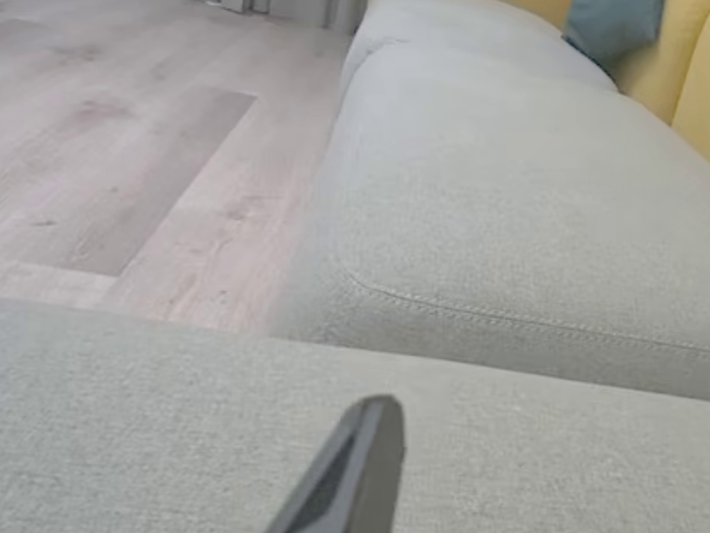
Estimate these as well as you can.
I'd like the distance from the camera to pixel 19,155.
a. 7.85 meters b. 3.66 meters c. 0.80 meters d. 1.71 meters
d. 1.71 meters

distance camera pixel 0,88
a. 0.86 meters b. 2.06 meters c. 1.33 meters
b. 2.06 meters

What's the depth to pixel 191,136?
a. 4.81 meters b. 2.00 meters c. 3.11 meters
b. 2.00 meters

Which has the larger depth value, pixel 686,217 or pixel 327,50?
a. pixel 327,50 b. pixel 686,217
a. pixel 327,50

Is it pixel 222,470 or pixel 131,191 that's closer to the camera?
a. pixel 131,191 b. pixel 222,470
b. pixel 222,470

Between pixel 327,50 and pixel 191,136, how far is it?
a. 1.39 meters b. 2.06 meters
a. 1.39 meters

